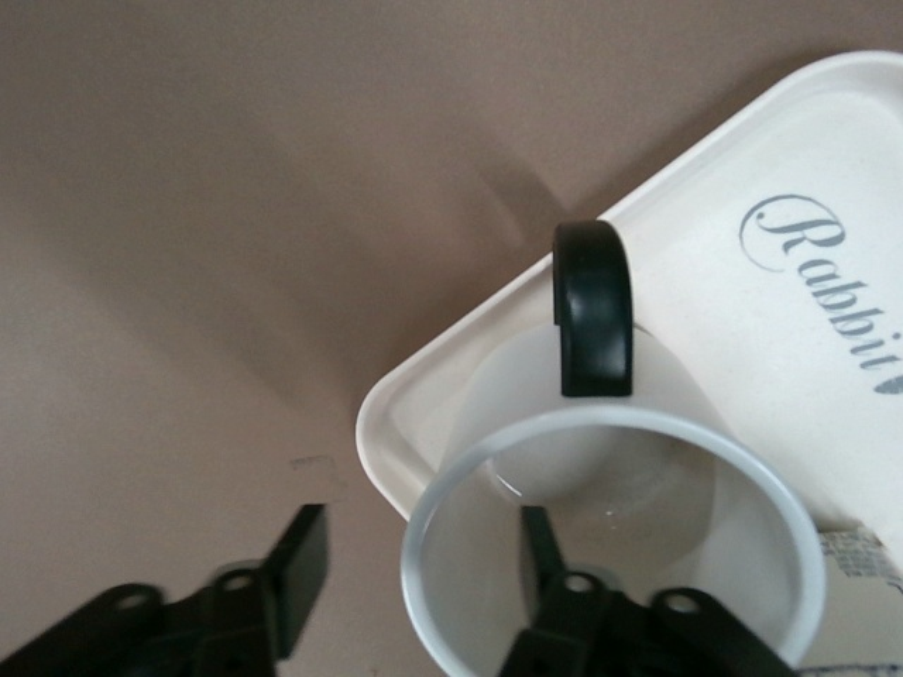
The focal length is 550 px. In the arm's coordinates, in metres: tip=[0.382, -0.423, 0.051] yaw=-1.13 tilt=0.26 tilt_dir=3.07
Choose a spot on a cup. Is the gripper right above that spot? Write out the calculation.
Cup: pixel (656, 499)
Going straight down, the gripper lands at: (446, 464)
Error right in the picture ≈ 0.079 m
Error up in the picture ≈ -0.010 m
Picture right, in the arm's axes = (cos(yaw), sin(yaw)) = (cos(-1.13), sin(-1.13)) = (0.427, -0.904)
Picture up, in the arm's axes = (-sin(yaw), cos(yaw)) = (0.904, 0.427)
Move = error right · picture right + error up · picture up = 0.079 · (0.427, -0.904) + (-0.010) · (0.904, 0.427) = (0.025, -0.076) m
New position = tip + move = (0.382, -0.423) + (0.025, -0.076) = (0.407, -0.499) m
Length of the move = √(0.025² + (-0.076)²) = 0.080 m
Lined up (within 0.02 m)? 0.080 ≥ 0.02, so no
